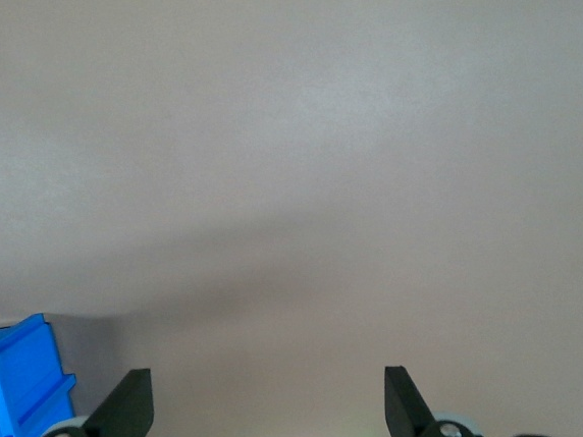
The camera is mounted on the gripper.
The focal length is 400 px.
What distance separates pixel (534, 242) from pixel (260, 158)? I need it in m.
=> 0.454 meters
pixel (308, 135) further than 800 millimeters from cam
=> no
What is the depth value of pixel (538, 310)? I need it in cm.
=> 63.5 centimeters
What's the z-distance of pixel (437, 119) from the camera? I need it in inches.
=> 23.4 inches
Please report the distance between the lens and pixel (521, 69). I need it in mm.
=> 581 millimeters
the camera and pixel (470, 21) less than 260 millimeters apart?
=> no
